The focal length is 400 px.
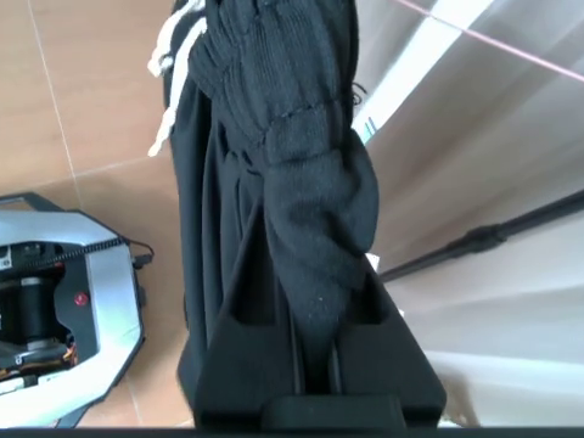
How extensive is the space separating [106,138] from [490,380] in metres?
1.308

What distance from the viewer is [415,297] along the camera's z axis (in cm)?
124.1

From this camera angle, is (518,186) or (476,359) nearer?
(518,186)

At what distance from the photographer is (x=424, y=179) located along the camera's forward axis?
3.238 feet

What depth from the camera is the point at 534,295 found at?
2.674ft

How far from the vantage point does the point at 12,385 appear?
0.849 meters

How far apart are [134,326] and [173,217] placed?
0.396 m

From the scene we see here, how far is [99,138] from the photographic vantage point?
1212 millimetres

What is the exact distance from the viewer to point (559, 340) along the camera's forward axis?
0.814 meters

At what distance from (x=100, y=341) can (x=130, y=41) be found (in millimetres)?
1019

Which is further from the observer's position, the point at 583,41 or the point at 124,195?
the point at 124,195

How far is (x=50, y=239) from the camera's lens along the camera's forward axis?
0.911m

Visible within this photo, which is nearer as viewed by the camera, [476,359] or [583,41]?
[583,41]

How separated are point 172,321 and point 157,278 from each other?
0.136 m

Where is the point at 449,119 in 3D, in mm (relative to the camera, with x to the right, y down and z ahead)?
(321, -204, 827)

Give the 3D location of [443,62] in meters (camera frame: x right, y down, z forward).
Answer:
(0.296, -0.308, 0.792)

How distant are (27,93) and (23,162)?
0.784ft

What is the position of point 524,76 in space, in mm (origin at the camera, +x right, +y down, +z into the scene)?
(370, -228, 647)

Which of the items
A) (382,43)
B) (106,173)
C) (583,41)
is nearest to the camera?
(583,41)

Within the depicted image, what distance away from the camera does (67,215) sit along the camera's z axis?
0.940 metres

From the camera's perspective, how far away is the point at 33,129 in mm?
1162

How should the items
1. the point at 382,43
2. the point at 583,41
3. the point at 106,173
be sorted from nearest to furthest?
1. the point at 583,41
2. the point at 382,43
3. the point at 106,173

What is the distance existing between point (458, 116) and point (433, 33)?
165mm
